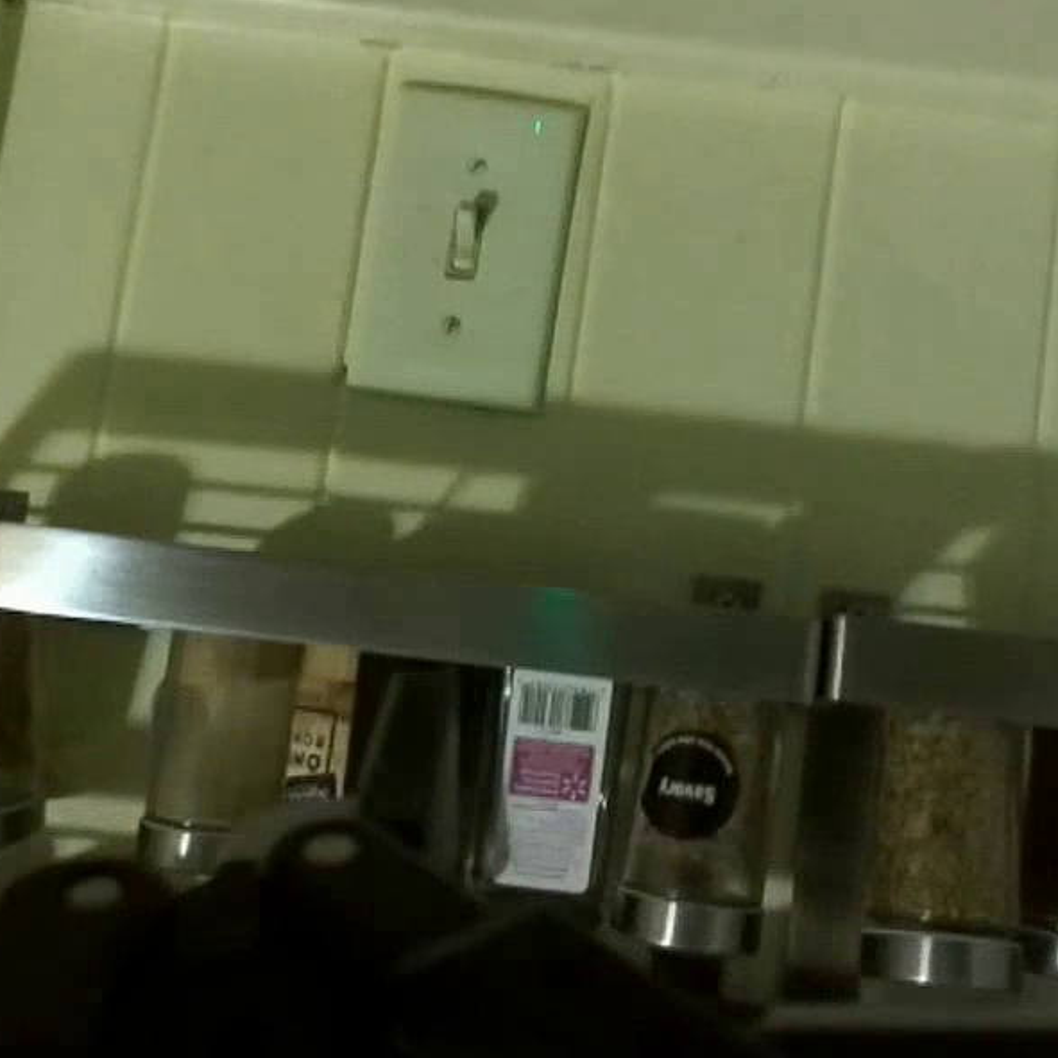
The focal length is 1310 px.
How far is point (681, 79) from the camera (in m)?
0.469
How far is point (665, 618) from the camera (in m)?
0.371
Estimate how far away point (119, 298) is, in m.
0.467
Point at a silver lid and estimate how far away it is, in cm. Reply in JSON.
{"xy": [915, 955], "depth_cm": 35.5}
